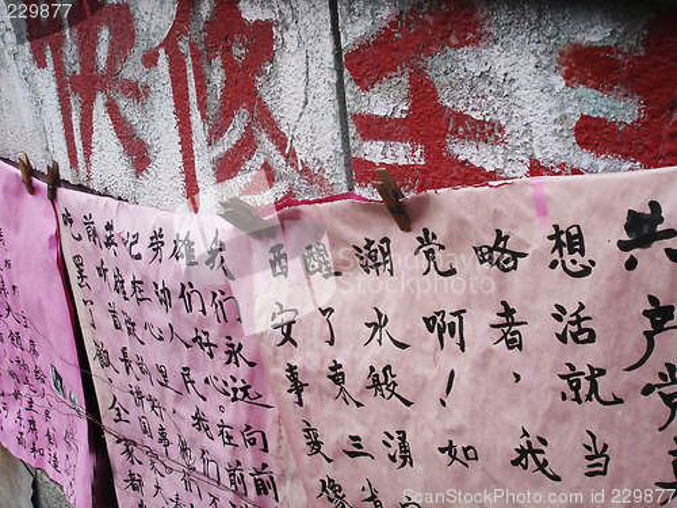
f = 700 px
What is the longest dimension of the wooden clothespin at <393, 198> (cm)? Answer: Around 6.8 centimetres
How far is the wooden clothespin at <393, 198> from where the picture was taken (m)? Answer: Around 0.686 metres
